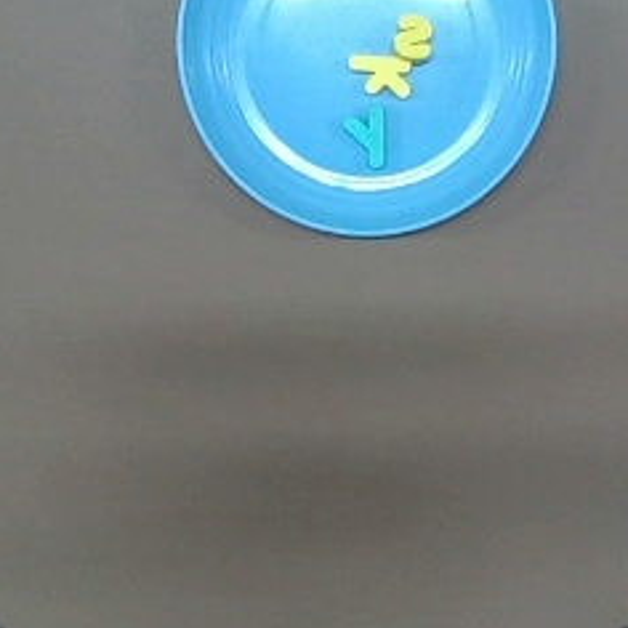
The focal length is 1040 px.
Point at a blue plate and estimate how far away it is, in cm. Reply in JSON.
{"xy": [365, 9], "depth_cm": 55.0}
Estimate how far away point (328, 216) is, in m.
0.557
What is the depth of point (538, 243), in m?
0.579
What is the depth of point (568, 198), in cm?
57.4
